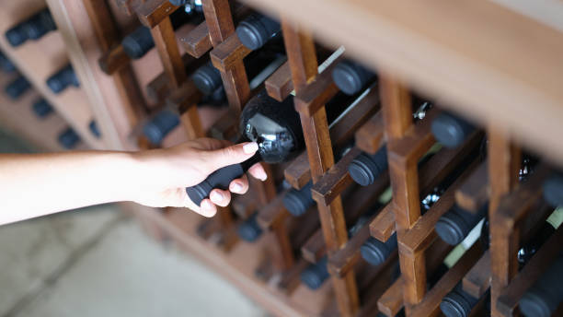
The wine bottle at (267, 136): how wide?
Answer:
8cm
